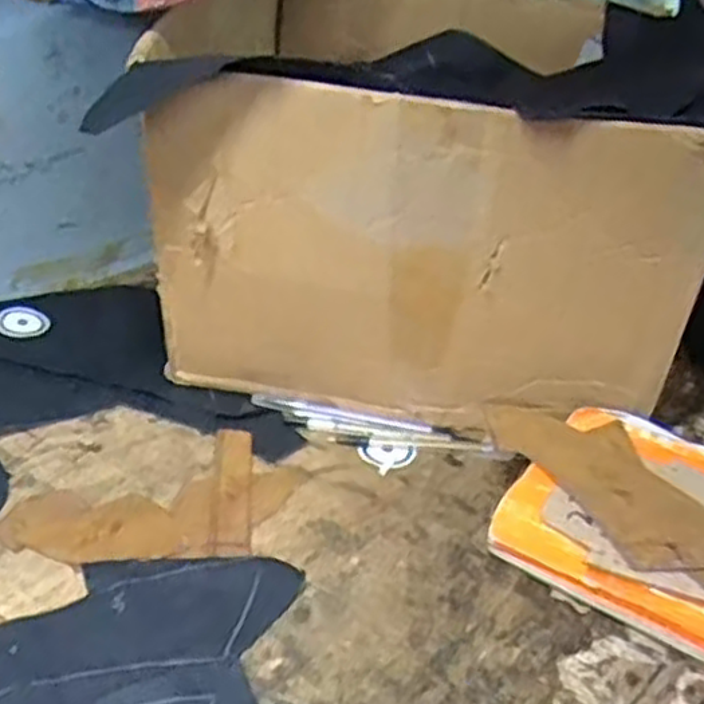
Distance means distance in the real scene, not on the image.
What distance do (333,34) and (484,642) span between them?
0.566 metres

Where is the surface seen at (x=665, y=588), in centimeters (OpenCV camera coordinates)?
(16.5, 12.4, 45.6)

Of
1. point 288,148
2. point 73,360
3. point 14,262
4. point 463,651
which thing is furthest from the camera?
point 14,262

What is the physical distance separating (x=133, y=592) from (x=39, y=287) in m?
0.367

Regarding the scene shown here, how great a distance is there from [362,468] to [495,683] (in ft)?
0.597

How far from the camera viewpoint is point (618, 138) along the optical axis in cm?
49.0

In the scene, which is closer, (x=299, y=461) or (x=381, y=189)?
(x=381, y=189)

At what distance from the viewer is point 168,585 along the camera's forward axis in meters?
0.485

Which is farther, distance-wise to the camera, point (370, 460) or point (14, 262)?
point (14, 262)

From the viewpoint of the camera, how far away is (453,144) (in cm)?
49.4

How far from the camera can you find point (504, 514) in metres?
0.511

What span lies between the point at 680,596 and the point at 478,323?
0.202 m

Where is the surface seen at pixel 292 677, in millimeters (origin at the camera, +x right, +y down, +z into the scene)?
(-30, 166, 442)

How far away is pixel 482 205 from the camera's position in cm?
51.3

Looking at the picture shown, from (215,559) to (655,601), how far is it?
244 millimetres

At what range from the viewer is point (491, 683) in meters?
0.445

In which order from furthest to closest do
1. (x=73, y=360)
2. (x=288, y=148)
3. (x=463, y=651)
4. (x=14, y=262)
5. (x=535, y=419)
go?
(x=14, y=262)
(x=73, y=360)
(x=535, y=419)
(x=288, y=148)
(x=463, y=651)

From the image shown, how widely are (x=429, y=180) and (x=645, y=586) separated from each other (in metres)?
0.253

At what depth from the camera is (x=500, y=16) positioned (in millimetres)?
769

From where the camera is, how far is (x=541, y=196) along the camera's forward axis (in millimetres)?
510

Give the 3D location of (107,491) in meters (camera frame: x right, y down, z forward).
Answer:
(-0.155, 0.089, 0.554)

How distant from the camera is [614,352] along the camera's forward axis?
0.579m

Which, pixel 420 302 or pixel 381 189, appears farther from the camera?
pixel 420 302
